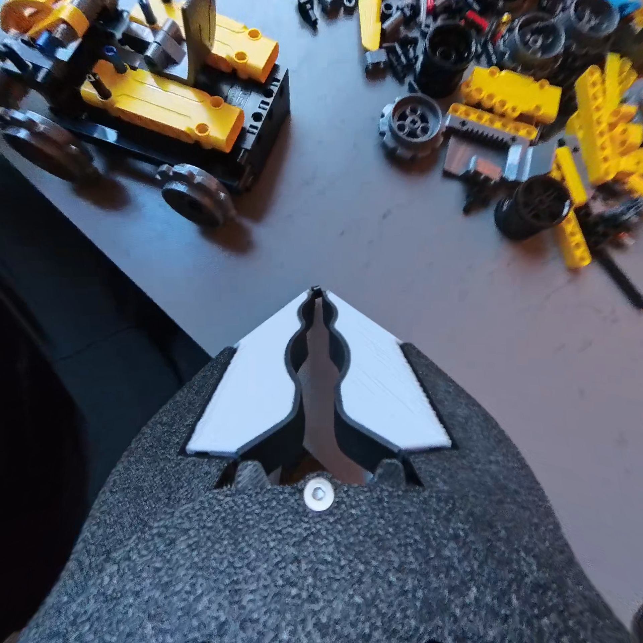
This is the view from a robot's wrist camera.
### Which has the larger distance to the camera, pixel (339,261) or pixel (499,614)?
pixel (339,261)

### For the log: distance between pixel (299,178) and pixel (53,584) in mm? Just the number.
369

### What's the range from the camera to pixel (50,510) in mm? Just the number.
210

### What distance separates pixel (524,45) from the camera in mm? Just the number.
169

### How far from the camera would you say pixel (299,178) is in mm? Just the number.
167

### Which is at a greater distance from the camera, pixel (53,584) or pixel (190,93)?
pixel (53,584)

